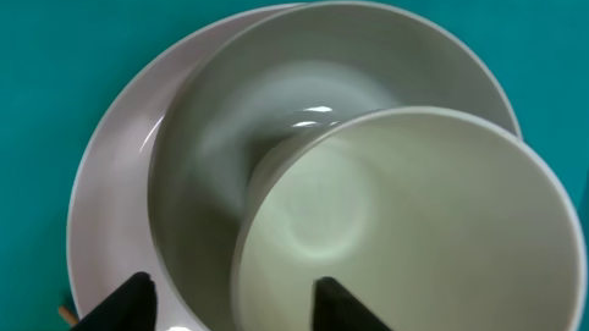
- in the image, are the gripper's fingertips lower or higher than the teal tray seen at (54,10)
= lower
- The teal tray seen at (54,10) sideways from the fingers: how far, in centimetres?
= 7.6 to the left
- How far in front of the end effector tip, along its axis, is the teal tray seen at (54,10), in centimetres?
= 10.5
